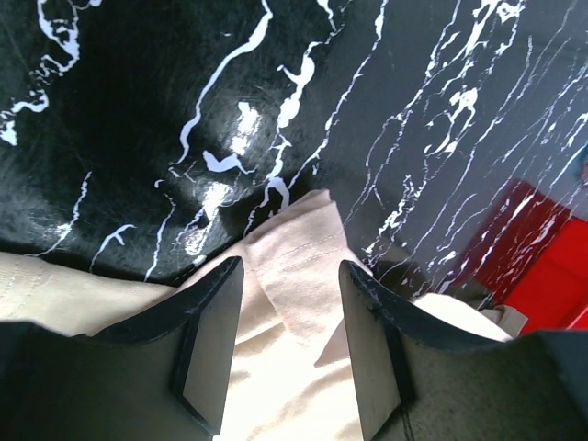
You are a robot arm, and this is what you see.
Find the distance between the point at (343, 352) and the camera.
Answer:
The depth is 18.2 cm.
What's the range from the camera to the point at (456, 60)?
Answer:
18.3 cm or so.
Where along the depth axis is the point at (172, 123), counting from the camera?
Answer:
Around 12.2 cm.
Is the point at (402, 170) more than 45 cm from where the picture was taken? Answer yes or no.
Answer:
no
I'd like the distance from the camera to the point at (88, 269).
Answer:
Maybe 13.5 cm.
